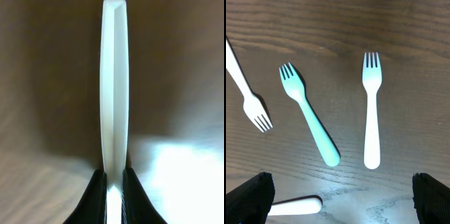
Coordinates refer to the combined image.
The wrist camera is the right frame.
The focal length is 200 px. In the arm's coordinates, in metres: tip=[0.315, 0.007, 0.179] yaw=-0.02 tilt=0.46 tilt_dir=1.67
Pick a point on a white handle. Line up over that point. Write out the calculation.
White handle: pixel (295, 205)
Going straight down, the gripper lands at: (348, 136)
Offset right in the image ~ -0.075 m
Offset up in the image ~ -0.102 m
Image right, in the arm's axes = (cos(yaw), sin(yaw)) = (cos(-0.02), sin(-0.02)) = (1.000, -0.020)
Image up, in the arm's axes = (-sin(yaw), cos(yaw)) = (0.020, 1.000)
Move = offset right * image right + offset up * image up = -0.075 * (1.000, -0.020) + (-0.102) * (0.020, 1.000) = (-0.077, -0.100) m
Goal = tip + move = (0.315, 0.007) + (-0.077, -0.100) = (0.238, -0.093) m
Distance to move = sqrt((-0.077)**2 + (-0.100)**2) = 0.126 m
Lined up already (within 0.02 m)? 0.126 >= 0.02, so no
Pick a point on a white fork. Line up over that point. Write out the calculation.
White fork: pixel (371, 112)
Going straight down, the gripper lands at: (348, 136)
Offset right in the image ~ 0.031 m
Offset up in the image ~ 0.034 m
Image right, in the arm's axes = (cos(yaw), sin(yaw)) = (cos(-0.02), sin(-0.02)) = (1.000, -0.020)
Image up, in the arm's axes = (-sin(yaw), cos(yaw)) = (0.020, 1.000)
Move = offset right * image right + offset up * image up = 0.031 * (1.000, -0.020) + 0.034 * (0.020, 1.000) = (0.032, 0.033) m
Goal = tip + move = (0.315, 0.007) + (0.032, 0.033) = (0.347, 0.040) m
Distance to move = sqrt(0.032**2 + 0.033**2) = 0.046 m
Lined up already (within 0.02 m)? 0.046 >= 0.02, so no
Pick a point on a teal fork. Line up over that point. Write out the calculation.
Teal fork: pixel (309, 115)
Going straight down, the gripper lands at: (348, 136)
Offset right in the image ~ -0.055 m
Offset up in the image ~ 0.029 m
Image right, in the arm's axes = (cos(yaw), sin(yaw)) = (cos(-0.02), sin(-0.02)) = (1.000, -0.020)
Image up, in the arm's axes = (-sin(yaw), cos(yaw)) = (0.020, 1.000)
Move = offset right * image right + offset up * image up = -0.055 * (1.000, -0.020) + 0.029 * (0.020, 1.000) = (-0.054, 0.030) m
Goal = tip + move = (0.315, 0.007) + (-0.054, 0.030) = (0.261, 0.037) m
Distance to move = sqrt((-0.054)**2 + 0.030**2) = 0.062 m
Lined up already (within 0.02 m)? 0.062 >= 0.02, so no
